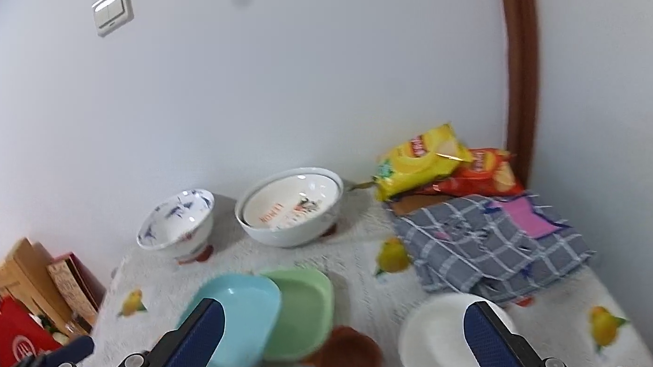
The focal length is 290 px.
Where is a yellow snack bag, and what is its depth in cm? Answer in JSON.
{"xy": [431, 155], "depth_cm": 47.3}
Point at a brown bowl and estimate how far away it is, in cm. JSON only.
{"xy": [350, 358], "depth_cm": 30.0}
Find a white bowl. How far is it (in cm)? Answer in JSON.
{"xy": [173, 227], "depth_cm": 54.1}
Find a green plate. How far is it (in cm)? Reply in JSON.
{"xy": [303, 327], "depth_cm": 35.5}
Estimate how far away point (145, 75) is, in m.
0.41
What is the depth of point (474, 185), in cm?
47.2
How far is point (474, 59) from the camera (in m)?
0.50
